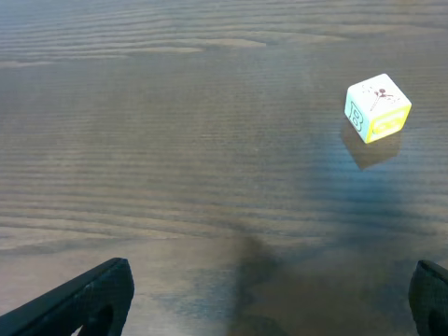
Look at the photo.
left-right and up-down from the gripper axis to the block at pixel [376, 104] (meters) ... right by 0.070, up by 0.023
